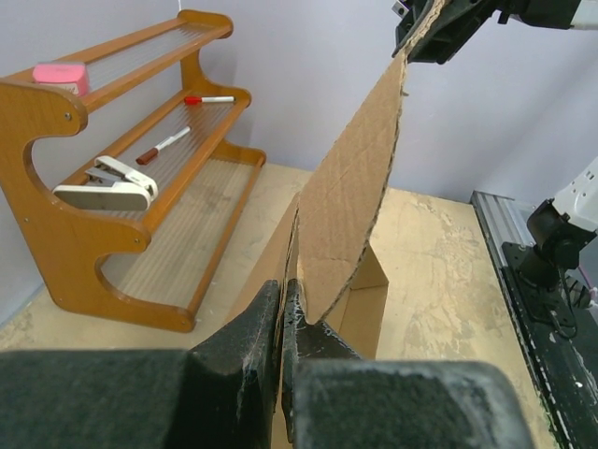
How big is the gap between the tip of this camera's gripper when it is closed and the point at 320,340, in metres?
0.064

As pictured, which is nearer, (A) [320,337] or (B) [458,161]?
(A) [320,337]

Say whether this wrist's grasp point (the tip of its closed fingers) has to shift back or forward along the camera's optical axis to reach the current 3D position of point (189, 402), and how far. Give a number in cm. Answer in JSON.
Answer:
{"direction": "back", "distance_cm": 11.4}

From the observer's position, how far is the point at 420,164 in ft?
2.872

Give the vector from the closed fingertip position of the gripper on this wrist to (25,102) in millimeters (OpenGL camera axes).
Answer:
(-234, 134, -165)

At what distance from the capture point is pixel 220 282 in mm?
568

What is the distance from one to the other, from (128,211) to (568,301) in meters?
0.700

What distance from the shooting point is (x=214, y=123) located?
670 millimetres

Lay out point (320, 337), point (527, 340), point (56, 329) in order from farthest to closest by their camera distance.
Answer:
point (527, 340)
point (56, 329)
point (320, 337)

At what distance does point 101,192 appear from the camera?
41.3 cm

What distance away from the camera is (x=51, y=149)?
460 mm

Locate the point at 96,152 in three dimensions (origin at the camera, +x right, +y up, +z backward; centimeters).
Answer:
(-30.8, 11.1, -53.6)

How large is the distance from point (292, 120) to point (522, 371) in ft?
2.197

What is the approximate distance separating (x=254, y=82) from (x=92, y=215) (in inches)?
21.71

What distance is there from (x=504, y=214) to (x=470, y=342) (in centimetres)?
41.1

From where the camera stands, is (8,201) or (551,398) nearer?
(8,201)

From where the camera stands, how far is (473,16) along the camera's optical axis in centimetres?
32.8

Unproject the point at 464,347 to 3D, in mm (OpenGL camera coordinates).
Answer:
(237, -176, -531)

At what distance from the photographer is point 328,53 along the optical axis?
761 mm

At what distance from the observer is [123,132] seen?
59.5 cm

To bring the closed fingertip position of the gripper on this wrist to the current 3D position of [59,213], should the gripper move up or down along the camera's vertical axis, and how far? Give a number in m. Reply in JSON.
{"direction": "up", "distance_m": 0.040}

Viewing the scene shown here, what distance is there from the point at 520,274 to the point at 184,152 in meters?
0.622

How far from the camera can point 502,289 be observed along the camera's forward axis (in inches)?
25.21

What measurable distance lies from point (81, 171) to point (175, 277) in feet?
0.654

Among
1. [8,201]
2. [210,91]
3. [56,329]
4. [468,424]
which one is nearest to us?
[468,424]

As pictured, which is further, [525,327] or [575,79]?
[575,79]

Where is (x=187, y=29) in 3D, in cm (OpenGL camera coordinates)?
(-20.8, 35.4, -64.4)
